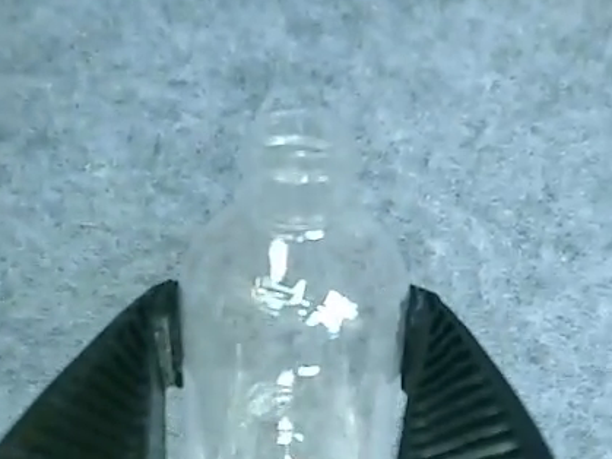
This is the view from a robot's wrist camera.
the depth at pixel (3, 151)? Measure in millimeters. Roughly is fine.
Answer: It's 172 mm away.
Work out how far pixel (259, 148) is from the camera's viewpoint. Measure in millimeters. Roughly is fine.
Answer: It's 166 mm away.
What is the Euclidean distance between pixel (335, 47) and pixel (538, 244)? Measure in millimeters. Roughly is fine.
Answer: Just about 77 mm.
Depth estimate for pixel (601, 108), please. Measure in millimeters. Roughly is fine.
Answer: I'd say 161 mm.
Judging from the image, how far is pixel (31, 176) from pixel (3, 151)? Measure in millimeters. Roughly is fine.
Answer: Approximately 9 mm.
Is distance camera to pixel (538, 244) smaller than 400 mm? (Y/N)
Answer: Y.
